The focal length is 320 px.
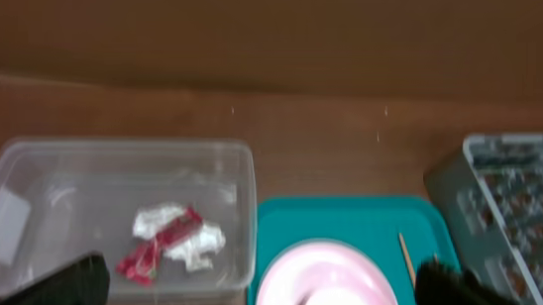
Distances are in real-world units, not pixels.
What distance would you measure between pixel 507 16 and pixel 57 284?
64.3cm

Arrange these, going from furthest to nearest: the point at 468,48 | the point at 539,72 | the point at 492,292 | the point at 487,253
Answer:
the point at 539,72
the point at 468,48
the point at 487,253
the point at 492,292

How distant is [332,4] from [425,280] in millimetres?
465

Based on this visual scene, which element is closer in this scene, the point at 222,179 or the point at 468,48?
the point at 222,179

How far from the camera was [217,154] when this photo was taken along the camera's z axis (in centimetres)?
43.8

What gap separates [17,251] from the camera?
0.404 m

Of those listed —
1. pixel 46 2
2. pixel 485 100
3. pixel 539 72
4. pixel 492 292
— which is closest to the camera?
pixel 492 292

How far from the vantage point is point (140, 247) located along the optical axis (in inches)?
17.41

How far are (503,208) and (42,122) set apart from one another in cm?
78.6

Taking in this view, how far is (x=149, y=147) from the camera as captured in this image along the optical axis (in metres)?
0.420

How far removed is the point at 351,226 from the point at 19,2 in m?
0.611

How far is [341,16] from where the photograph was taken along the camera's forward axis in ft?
1.621

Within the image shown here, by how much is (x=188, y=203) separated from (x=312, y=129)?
258 mm

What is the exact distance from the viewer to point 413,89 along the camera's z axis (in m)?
0.632

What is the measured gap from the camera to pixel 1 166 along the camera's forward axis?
383 mm

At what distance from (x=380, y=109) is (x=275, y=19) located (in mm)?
275

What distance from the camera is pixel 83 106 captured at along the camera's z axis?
0.572 metres

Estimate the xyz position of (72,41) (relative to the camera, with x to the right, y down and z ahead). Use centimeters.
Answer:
(-33.8, -18.9, 53.8)

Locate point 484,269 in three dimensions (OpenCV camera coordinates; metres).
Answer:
(0.287, 0.159, 0.434)

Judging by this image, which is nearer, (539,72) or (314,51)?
(314,51)

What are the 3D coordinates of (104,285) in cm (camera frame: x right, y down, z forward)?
(-4.9, 3.9, 9.2)

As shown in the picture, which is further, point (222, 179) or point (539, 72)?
point (539, 72)

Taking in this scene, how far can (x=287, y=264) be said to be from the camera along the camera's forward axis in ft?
1.418
